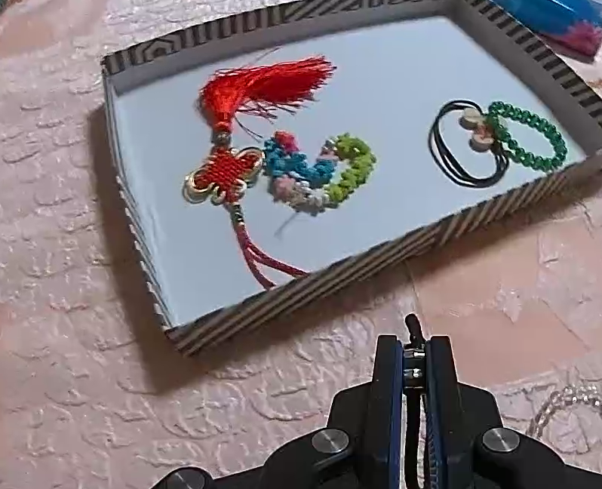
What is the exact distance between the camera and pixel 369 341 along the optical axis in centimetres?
23.4

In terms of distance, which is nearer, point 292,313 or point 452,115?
point 292,313

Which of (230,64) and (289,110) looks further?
(230,64)

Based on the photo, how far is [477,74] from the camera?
1.135ft

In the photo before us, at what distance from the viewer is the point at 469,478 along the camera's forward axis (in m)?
0.066

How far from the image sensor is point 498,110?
0.319 m

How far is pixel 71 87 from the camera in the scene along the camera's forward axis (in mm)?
344

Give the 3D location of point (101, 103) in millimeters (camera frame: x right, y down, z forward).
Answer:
(-162, -107, 333)

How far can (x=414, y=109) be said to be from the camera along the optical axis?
321 mm

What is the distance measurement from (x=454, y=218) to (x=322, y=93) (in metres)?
0.151

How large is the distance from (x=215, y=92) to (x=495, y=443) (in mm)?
295

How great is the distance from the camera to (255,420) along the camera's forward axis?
0.701ft

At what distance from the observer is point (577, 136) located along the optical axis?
0.308 meters

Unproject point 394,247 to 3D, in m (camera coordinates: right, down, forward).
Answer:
(0.047, 0.001, 0.229)

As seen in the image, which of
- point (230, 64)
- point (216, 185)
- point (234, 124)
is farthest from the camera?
point (230, 64)

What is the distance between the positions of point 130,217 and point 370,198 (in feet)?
0.461

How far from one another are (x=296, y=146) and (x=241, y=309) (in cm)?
12.2

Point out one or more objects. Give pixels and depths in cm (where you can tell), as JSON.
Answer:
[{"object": "black hair tie", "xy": [412, 432]}, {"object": "multicolour bead bracelet", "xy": [321, 171]}, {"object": "green bead bracelet", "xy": [527, 133]}, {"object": "clear bead bracelet", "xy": [580, 413]}, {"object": "striped tray", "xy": [385, 247], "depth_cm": 22.3}, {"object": "red tassel knot", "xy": [224, 173], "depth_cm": 28.1}]
